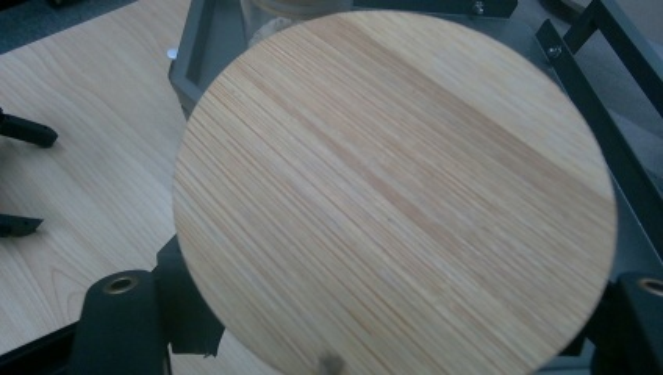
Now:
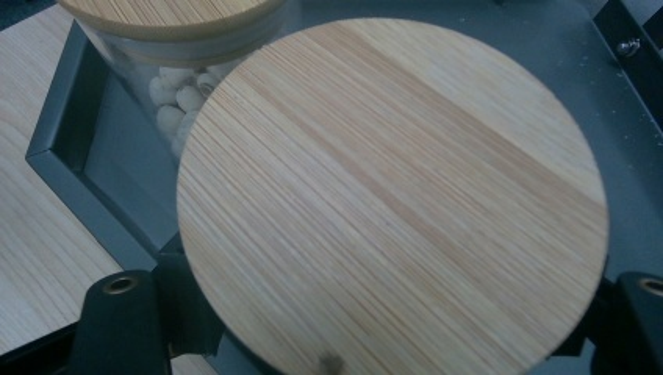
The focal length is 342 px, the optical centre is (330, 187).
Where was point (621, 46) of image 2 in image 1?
[550, 50]
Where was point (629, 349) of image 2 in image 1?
on the gripper
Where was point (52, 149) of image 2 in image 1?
[186, 76]
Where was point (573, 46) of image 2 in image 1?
[520, 49]
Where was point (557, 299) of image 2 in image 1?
moved
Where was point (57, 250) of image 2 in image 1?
[130, 183]
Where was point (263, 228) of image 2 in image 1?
moved
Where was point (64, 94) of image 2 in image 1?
[191, 46]
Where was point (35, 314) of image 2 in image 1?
[114, 227]
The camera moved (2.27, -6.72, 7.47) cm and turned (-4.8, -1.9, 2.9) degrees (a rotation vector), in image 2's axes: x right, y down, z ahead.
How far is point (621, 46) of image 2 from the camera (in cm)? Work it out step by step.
Same point in image 1: (550, 50)
Lens distortion: small
Without the rotation = (550, 50) rotated by (4.8, 1.9, -2.9) degrees = (567, 0)
Parallax in x = 567 - 621 = -54 px
Pixels from centre = 567 - 330 = 237 px
Depth = (focal length * move right - pixels from centre * move ahead) / parallax = (342 * 2.27 - 237 * 7.47) / (-54) = (776.34 - 1770.39) / (-54) = -994.05 / (-54) = 18.4 cm
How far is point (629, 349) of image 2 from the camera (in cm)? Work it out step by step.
Same point in image 1: it moves with the camera, so can't triangulate
Depth: about 6.3 cm
